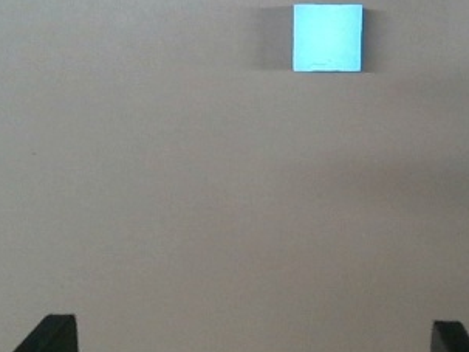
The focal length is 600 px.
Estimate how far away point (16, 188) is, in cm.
62.9
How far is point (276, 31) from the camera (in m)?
0.595
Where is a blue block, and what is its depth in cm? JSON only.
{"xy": [327, 28], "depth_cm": 53.6}
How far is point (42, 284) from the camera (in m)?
0.648
